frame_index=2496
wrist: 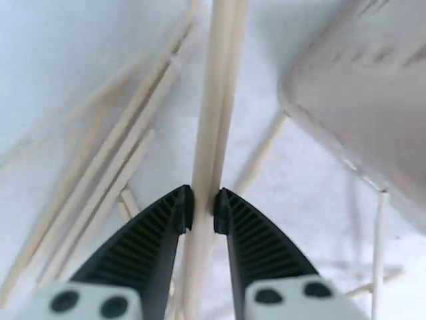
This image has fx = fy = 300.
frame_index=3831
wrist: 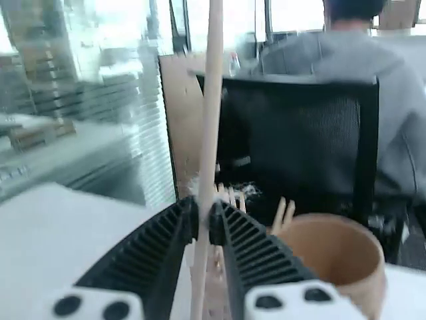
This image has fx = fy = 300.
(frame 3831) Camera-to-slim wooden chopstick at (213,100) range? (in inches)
About 4.9 in.

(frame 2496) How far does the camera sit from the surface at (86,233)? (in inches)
Roughly 7.5 in.

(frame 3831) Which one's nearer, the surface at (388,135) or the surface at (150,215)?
The surface at (150,215) is nearer the lens.

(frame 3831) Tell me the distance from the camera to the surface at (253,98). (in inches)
I'd estimate 30.1 in.

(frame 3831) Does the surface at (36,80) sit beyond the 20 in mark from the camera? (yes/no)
Yes.

